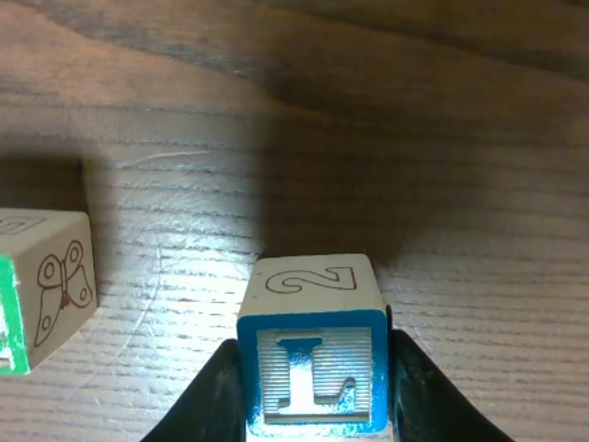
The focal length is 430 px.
Estimate how far from the lens the point at x=365, y=286 is. Give it in centimetres.

Somewhere near 9.5 cm.

Depth to the point at x=184, y=282, please. Give it in centimetres.

About 11.8 cm.

Need to know if the point at x=421, y=414 is further from the camera than the point at x=279, y=116.

No.

Give me the range from the camera to the point at x=363, y=354. Give it in centimetres.

I'd say 8.7 cm.

Tell me if the point at x=570, y=381 is nearer to the camera than 20 cm.

Yes.

Need depth of the point at x=584, y=199 from the camera. Give it in centimetres.

Roughly 10.6 cm.

